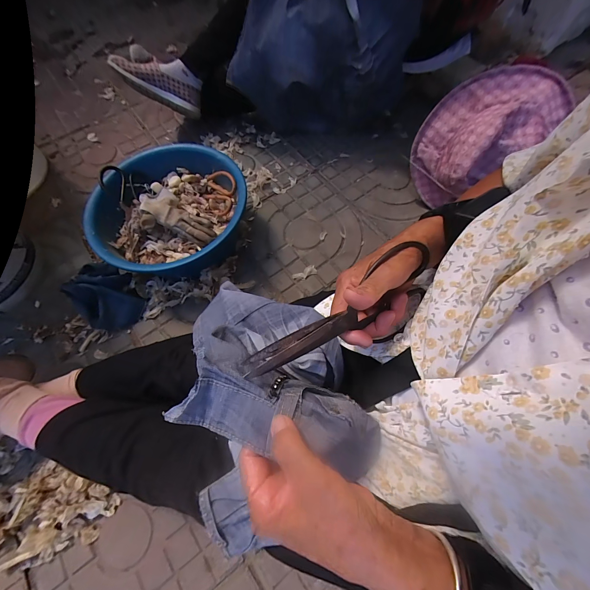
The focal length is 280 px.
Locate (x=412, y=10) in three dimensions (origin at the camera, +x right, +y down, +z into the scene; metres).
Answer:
(0.207, -0.501, 0.491)

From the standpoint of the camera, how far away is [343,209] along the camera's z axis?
0.712 meters

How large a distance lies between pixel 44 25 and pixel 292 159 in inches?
47.70

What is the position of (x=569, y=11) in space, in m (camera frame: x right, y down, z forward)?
(0.729, -0.752, 0.739)

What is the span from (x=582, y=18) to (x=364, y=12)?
807mm

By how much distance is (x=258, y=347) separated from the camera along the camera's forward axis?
0.313 meters

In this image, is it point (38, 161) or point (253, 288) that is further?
point (38, 161)

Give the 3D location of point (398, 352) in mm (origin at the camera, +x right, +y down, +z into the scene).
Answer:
(102, 57, 275)

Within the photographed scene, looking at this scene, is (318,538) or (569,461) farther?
(318,538)

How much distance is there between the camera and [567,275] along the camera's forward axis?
15.9 cm

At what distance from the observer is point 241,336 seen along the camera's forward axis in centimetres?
32.5

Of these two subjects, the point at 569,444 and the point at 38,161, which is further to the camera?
the point at 38,161

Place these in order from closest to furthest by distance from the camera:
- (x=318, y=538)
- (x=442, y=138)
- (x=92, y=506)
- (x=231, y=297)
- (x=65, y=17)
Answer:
(x=318, y=538), (x=231, y=297), (x=92, y=506), (x=442, y=138), (x=65, y=17)

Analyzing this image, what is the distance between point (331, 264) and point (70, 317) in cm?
61.3

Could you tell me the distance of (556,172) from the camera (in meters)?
0.171

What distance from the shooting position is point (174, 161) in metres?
0.656

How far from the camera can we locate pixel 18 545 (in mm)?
467

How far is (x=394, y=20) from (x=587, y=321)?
0.612 metres

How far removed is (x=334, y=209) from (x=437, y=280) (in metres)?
0.524

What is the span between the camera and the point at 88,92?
0.923 meters

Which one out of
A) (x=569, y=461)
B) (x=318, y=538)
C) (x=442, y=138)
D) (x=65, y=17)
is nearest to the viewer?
(x=569, y=461)

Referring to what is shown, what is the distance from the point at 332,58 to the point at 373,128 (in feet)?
0.713

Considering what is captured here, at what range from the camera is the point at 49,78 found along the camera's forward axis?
959mm
